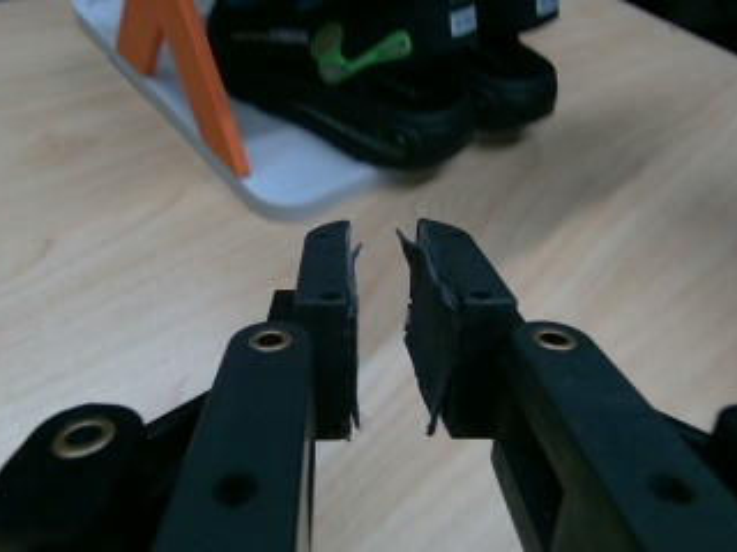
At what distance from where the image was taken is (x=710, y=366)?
0.781ft

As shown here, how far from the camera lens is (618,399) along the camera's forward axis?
6.3 centimetres

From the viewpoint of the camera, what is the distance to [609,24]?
1.670 feet

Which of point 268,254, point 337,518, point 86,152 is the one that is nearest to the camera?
point 337,518

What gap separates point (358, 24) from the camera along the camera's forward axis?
0.249 meters

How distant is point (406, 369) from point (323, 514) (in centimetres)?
6.6

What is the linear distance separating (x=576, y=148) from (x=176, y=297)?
0.276 m

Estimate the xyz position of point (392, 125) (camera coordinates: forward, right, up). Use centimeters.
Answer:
(26.0, 1.2, 7.9)

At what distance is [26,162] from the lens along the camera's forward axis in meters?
0.247

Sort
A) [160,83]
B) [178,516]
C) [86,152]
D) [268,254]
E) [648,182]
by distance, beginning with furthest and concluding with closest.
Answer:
[648,182], [160,83], [86,152], [268,254], [178,516]

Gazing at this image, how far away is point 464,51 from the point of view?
0.303m

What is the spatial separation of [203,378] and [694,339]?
0.752 ft

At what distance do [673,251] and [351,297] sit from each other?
0.884ft

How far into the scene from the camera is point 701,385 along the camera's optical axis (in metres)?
0.230

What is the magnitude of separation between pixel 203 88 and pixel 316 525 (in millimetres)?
197

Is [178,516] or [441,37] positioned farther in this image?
[441,37]

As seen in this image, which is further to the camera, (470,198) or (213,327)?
(470,198)

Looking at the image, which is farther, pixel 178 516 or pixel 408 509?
pixel 408 509

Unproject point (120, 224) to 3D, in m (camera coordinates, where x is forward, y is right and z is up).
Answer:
(0.232, -0.118, 0.025)

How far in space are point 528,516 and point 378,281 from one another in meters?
0.170

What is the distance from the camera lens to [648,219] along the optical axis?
303mm

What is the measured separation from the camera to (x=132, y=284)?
0.695 ft

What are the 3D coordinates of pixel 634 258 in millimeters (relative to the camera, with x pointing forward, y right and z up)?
(278, 145, 9)
